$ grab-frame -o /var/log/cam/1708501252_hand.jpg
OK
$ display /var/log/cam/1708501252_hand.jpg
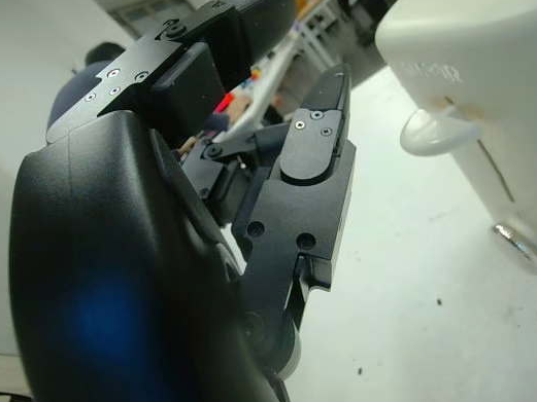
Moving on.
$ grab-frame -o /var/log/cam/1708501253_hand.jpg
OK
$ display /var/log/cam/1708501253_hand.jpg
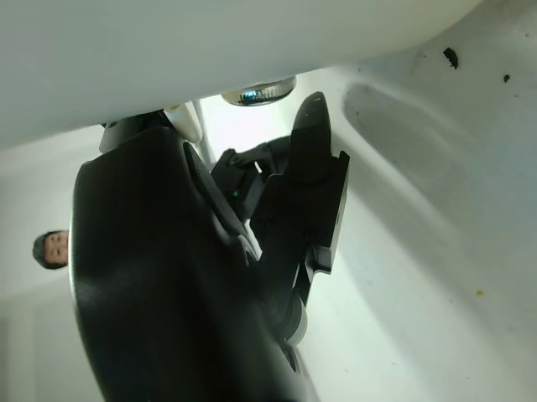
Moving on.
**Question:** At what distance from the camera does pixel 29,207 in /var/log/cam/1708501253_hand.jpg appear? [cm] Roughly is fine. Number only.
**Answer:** 235

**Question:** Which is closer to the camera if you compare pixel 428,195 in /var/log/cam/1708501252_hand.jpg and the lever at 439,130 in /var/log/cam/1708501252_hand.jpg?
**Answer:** lever at 439,130 in /var/log/cam/1708501252_hand.jpg

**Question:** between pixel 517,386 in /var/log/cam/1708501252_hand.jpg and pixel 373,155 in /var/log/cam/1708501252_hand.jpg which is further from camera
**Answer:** pixel 373,155 in /var/log/cam/1708501252_hand.jpg

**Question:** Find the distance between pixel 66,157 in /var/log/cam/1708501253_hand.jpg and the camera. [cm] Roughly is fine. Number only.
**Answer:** 262

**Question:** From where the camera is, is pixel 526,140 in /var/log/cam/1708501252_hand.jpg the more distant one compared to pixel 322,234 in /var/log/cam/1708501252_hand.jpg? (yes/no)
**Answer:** yes

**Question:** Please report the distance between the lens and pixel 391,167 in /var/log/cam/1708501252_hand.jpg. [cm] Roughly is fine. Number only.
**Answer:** 41

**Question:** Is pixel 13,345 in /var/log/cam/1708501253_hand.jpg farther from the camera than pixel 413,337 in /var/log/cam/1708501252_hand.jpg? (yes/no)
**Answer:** yes

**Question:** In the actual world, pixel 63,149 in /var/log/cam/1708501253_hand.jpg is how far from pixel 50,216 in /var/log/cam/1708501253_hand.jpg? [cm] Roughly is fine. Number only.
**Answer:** 79

